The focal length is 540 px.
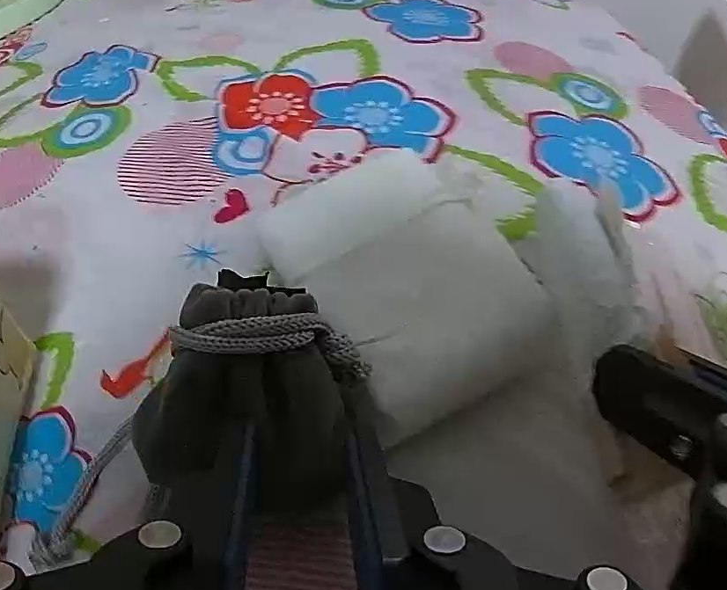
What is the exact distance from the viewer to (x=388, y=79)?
27.5 centimetres

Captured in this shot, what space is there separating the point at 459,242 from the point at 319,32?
222 millimetres

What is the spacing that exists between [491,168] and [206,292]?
0.483ft

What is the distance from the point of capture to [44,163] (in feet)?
0.738

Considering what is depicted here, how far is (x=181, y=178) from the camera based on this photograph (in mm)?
217

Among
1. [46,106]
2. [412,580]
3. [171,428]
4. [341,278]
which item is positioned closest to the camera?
[412,580]

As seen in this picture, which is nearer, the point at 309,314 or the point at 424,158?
the point at 309,314

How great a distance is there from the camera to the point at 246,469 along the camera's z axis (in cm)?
9.7

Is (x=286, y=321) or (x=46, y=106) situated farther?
(x=46, y=106)

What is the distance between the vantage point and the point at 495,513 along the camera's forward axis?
136mm

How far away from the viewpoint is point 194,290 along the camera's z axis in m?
0.136

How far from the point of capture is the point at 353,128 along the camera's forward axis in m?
0.243

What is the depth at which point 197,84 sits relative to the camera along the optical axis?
270 millimetres

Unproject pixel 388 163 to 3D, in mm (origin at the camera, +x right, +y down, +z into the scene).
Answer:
(9, -45, 185)

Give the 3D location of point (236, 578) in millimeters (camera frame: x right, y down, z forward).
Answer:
(-18, 43, 73)

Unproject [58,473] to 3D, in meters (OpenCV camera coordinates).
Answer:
(-0.088, 0.053, 0.134)

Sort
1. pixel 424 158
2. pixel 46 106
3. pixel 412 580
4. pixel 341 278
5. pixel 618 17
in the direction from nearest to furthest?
pixel 412 580
pixel 341 278
pixel 424 158
pixel 46 106
pixel 618 17

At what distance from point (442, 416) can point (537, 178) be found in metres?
0.130

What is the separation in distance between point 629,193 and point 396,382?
0.160m

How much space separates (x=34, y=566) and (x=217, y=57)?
281mm

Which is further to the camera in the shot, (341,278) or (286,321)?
(341,278)

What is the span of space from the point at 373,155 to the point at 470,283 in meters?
0.099

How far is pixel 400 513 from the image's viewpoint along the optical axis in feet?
0.290
